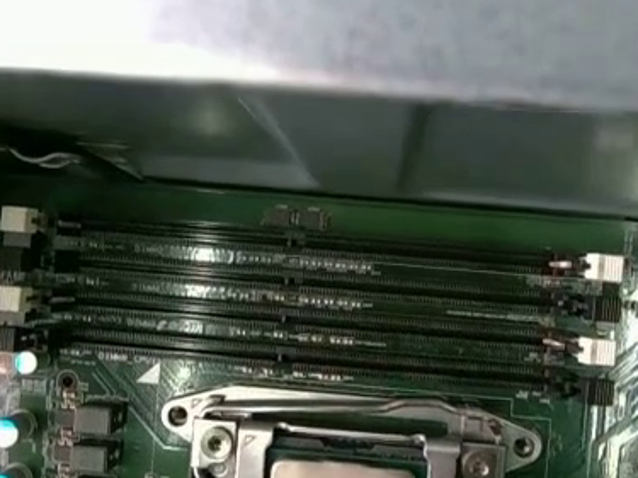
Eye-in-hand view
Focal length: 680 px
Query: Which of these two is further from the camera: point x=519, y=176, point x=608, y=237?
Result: point x=608, y=237
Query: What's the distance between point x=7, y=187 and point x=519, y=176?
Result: 5.5 in
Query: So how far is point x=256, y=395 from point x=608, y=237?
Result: 4.1 in
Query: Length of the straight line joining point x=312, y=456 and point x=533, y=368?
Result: 2.5 in
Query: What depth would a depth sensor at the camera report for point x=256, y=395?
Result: 7.2 in
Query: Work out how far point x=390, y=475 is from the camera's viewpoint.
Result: 6.8 in
